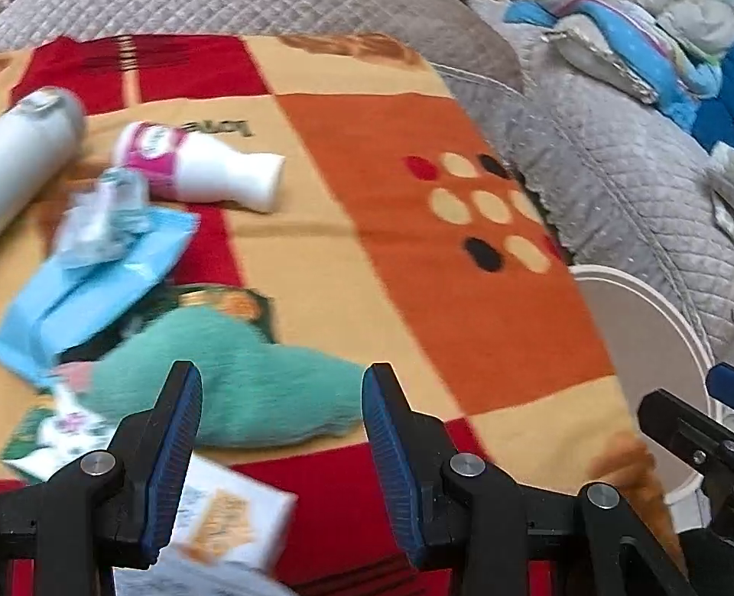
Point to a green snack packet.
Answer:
[228, 302]

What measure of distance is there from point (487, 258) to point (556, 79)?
3.146ft

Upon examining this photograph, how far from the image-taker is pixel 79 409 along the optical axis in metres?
0.166

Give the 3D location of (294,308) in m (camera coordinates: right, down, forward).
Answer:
(-0.041, 0.006, 0.267)

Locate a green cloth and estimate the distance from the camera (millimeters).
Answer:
[257,376], 186 millimeters

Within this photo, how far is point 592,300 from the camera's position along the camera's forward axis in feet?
1.604

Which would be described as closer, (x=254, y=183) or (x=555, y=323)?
(x=254, y=183)

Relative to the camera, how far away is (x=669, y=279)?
73.8 cm

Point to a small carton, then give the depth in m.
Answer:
[237,516], 0.160 m

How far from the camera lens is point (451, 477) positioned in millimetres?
80

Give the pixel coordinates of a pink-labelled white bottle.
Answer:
[202,165]

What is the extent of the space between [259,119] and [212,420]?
0.283 m

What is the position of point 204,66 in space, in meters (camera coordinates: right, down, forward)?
(-0.158, -0.236, 0.415)

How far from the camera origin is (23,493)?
0.065 meters

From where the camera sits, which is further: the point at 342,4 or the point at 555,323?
the point at 342,4

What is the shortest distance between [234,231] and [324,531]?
18.8 cm

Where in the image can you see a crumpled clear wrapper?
(108, 211)

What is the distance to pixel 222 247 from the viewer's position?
0.282 meters

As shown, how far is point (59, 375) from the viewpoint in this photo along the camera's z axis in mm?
169

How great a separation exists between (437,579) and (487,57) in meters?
1.157

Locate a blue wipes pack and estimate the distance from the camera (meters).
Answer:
[96, 285], 0.207 meters

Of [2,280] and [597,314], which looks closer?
[2,280]

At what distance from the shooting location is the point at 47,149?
24.9 centimetres
